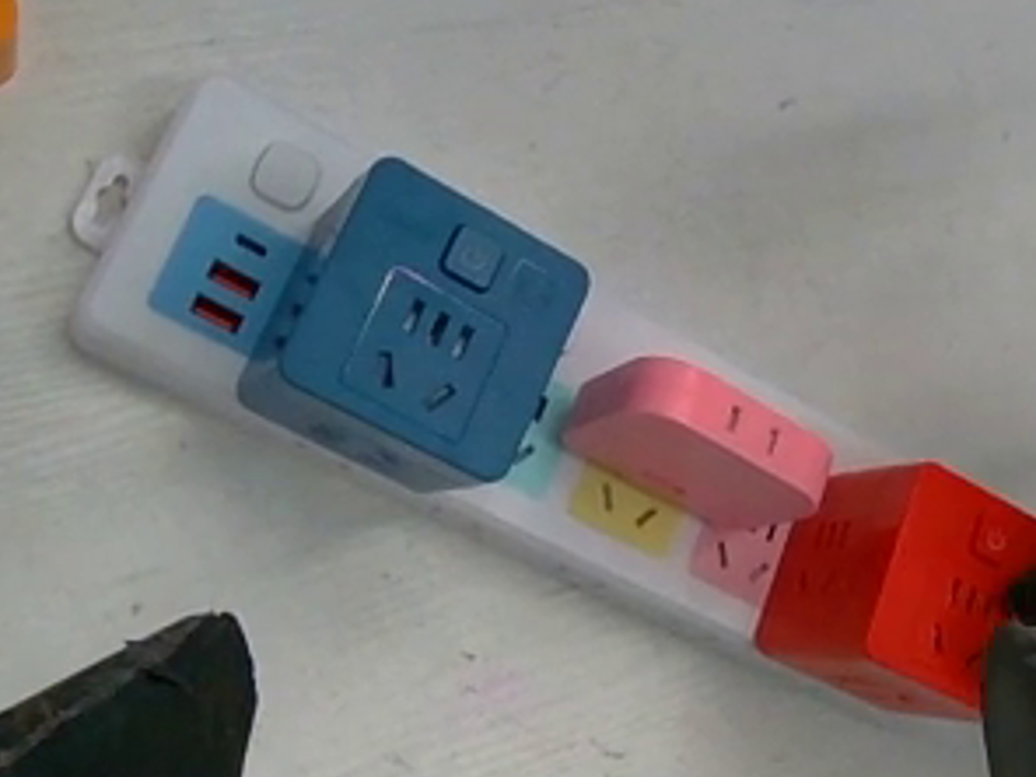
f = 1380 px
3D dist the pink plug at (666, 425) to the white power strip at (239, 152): 13.3 cm.
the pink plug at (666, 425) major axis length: 6.9 cm.
